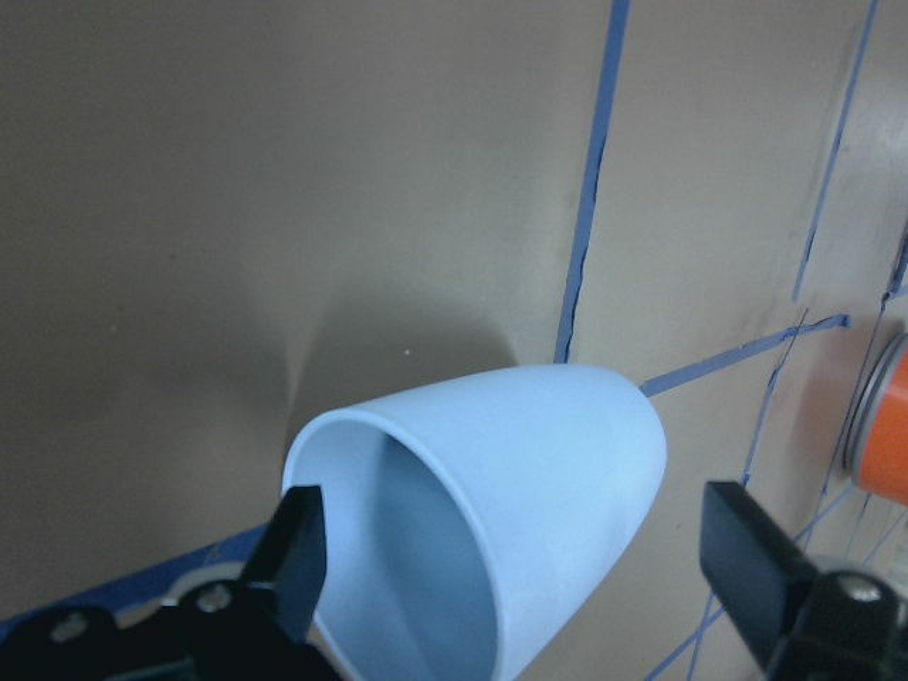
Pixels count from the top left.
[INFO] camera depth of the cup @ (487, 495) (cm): 14
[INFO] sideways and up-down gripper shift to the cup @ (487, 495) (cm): left 1, then up 1
